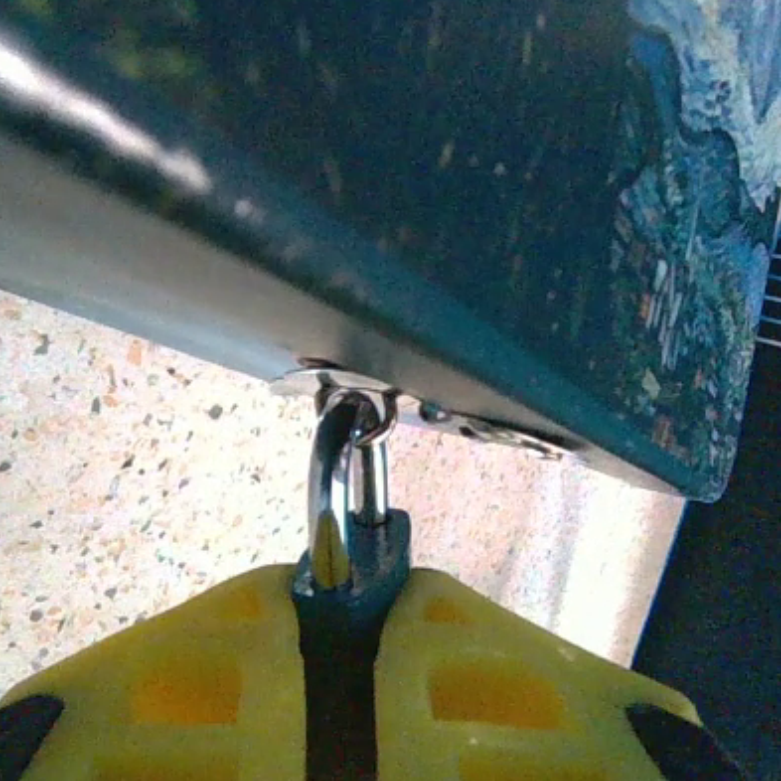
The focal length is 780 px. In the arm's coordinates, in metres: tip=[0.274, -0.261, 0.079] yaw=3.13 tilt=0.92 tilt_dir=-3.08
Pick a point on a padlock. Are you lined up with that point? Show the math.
Padlock: at (358, 527)
Going straight down, the gripper lands at: (30, 436)
Error right in the image ~ -0.001 m
Error up in the image ~ 0.015 m (measured in the arm's xy plane; from this camera angle, the point appears below the landing spot)
Image right, in the arm's axes = (cos(yaw), sin(yaw)) = (cos(3.13), sin(3.13)) = (-1.000, 0.012)
Image up, in the arm's axes = (-sin(yaw), cos(yaw)) = (-0.012, -1.000)
Move = error right * image right + error up * image up = -0.001 * (-1.000, 0.012) + 0.015 * (-0.012, -1.000) = (0.001, -0.015) m
Goal = tip + move = (0.274, -0.261) + (0.001, -0.015) = (0.275, -0.276) m
Distance to move = sqrt(0.001**2 + (-0.015)**2) = 0.015 m
Lined up (within 0.02 m)? 0.015 < 0.02, so yes
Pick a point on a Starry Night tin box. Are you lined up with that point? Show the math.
Starry Night tin box: at (491, 94)
Going straight down, the gripper lands at: (30, 436)
Error right in the image ~ -0.008 m (measured in the arm's xy plane; from this camera angle, the point appears right of the landing spot)
Error up in the image ~ 0.062 m
Image right, in the arm's axes = (cos(yaw), sin(yaw)) = (cos(3.13), sin(3.13)) = (-1.000, 0.012)
Image up, in the arm's axes = (-sin(yaw), cos(yaw)) = (-0.012, -1.000)
Move = error right * image right + error up * image up = -0.008 * (-1.000, 0.012) + 0.062 * (-0.012, -1.000) = (0.007, -0.062) m
Goal = tip + move = (0.274, -0.261) + (0.007, -0.062) = (0.281, -0.323) m
Distance to move = sqrt(0.007**2 + (-0.062)**2) = 0.062 m
Lined up (within 0.02 m)? 0.062 >= 0.02, so no
